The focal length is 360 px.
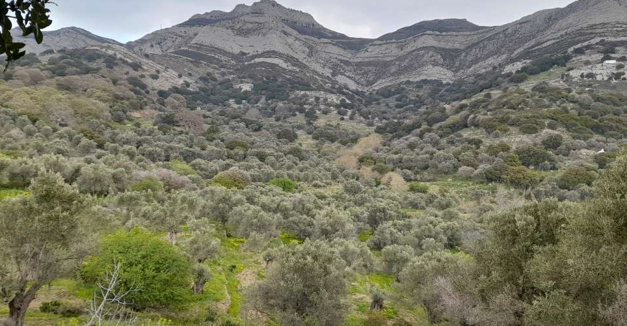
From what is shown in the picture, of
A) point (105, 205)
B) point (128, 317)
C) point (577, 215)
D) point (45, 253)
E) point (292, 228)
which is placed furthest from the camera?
point (292, 228)

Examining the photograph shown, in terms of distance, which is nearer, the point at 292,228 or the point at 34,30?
the point at 34,30

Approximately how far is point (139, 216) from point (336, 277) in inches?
901

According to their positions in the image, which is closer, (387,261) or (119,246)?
(119,246)

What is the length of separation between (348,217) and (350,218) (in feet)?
2.01

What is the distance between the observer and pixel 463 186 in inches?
2712

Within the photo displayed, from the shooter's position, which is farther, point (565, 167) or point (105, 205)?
point (565, 167)

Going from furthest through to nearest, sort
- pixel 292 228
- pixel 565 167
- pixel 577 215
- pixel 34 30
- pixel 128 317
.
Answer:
1. pixel 565 167
2. pixel 292 228
3. pixel 128 317
4. pixel 577 215
5. pixel 34 30

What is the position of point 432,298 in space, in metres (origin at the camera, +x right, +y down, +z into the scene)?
(8.71, 9.91, 26.27)

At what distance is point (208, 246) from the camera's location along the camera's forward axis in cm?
2884

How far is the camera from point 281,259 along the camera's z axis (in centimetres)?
2337

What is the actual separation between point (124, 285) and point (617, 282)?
80.5 ft

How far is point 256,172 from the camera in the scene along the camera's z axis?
68471mm

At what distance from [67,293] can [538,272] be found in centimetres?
2746

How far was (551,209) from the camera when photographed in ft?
59.6

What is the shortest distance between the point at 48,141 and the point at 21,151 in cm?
1059

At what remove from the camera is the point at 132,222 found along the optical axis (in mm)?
30943

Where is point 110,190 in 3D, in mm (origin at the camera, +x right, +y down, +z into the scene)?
(-25270, 3381, 44633)

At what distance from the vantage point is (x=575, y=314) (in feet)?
42.3

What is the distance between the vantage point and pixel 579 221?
42.5 ft

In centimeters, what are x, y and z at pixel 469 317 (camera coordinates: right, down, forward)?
(830, 823, 1919)

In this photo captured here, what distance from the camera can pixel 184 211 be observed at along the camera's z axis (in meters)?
35.9

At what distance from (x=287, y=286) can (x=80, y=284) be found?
15.1m
